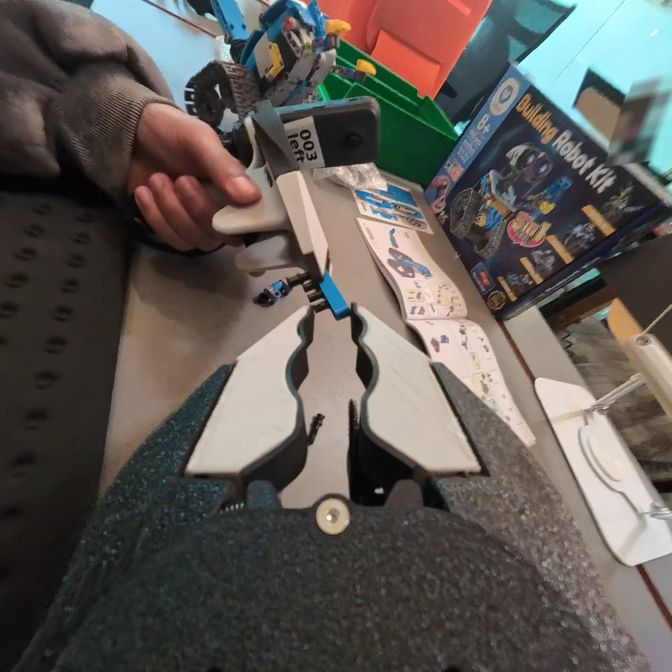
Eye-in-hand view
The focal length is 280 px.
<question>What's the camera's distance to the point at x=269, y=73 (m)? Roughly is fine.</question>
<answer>0.31 metres.</answer>
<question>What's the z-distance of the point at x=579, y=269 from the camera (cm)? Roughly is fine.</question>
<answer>38 centimetres.</answer>
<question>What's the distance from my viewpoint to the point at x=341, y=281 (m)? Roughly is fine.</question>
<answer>0.34 metres.</answer>
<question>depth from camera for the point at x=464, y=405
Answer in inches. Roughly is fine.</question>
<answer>3 inches.</answer>
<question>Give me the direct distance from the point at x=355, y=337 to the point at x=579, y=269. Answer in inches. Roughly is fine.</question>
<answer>16 inches.</answer>
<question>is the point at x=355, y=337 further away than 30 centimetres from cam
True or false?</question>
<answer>False.</answer>
